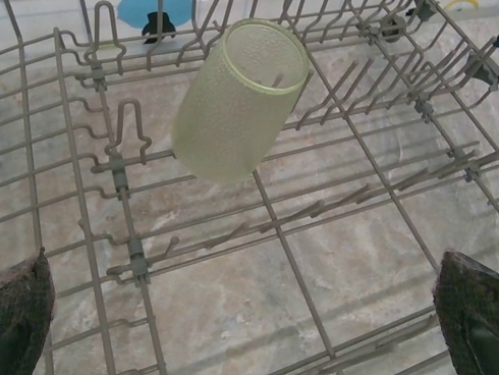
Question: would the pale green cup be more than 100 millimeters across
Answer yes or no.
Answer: No

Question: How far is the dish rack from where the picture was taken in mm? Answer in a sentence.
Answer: The depth is 286 millimeters.

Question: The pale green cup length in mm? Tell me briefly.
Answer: About 130 millimeters, I think.

